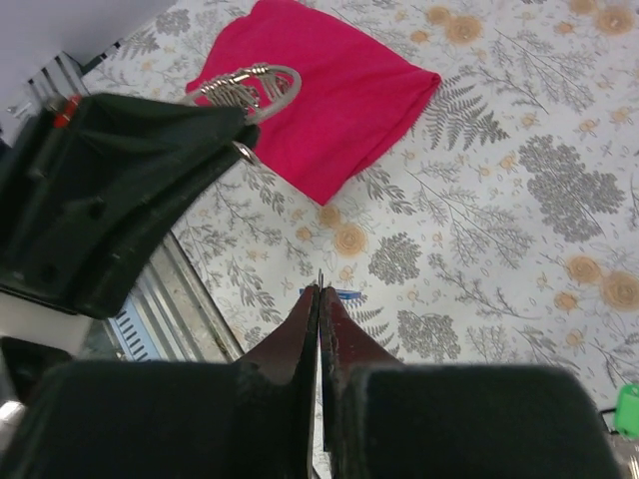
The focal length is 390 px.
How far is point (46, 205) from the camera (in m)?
0.169
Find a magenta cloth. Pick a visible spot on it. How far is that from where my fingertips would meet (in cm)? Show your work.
Where the fingertips would meet: at (321, 292), depth: about 14.9 cm
Magenta cloth: at (362, 95), depth: about 49.3 cm
Ahead = object depth - fingertip depth = 49.3 - 14.9 = 34.4 cm
Right of the fingertips: about 5.1 cm
Down from the fingertips: about -20.7 cm
Total distance = sqrt(ahead^2 + right^2 + down^2) = sqrt(34.4^2 + 5.1^2 + (-20.7)^2) = 40.5 cm
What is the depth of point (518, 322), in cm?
40.6
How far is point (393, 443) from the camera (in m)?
0.030
